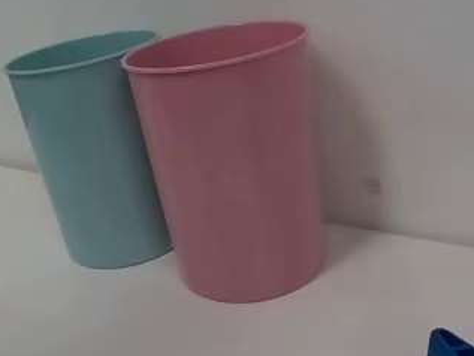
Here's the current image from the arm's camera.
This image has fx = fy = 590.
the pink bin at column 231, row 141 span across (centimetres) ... 14.3
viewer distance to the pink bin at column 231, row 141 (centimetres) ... 47.3
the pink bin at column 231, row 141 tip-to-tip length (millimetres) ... 265
